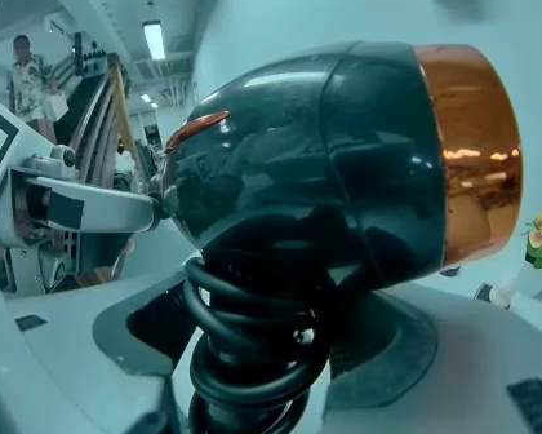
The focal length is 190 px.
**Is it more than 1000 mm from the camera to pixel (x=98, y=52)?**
yep

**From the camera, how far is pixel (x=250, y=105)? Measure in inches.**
about 2.2 in

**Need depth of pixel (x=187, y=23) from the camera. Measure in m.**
about 1.855 m

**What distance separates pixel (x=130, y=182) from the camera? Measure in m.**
about 2.067 m

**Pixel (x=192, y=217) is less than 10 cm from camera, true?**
yep

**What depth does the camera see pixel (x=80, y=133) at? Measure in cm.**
about 104.0 cm

